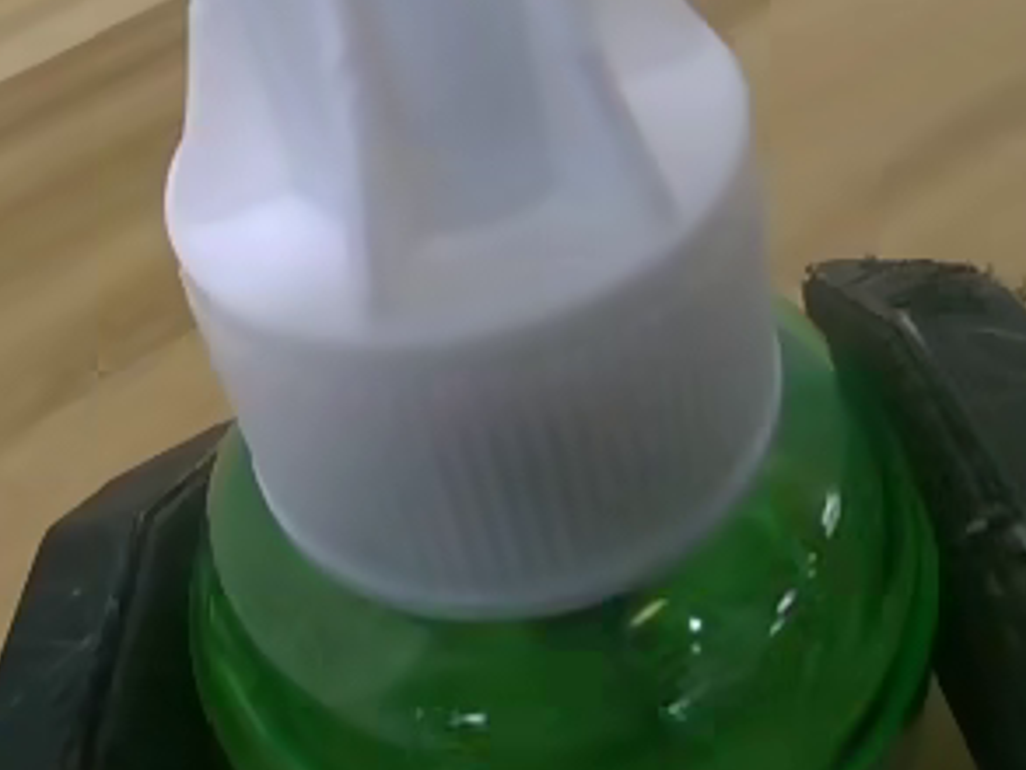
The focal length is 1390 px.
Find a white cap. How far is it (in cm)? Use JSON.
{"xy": [470, 201], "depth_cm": 5.9}
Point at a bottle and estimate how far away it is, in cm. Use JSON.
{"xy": [562, 586], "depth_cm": 6.6}
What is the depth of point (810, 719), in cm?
7.0
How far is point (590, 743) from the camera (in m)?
0.068
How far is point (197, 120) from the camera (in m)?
0.064
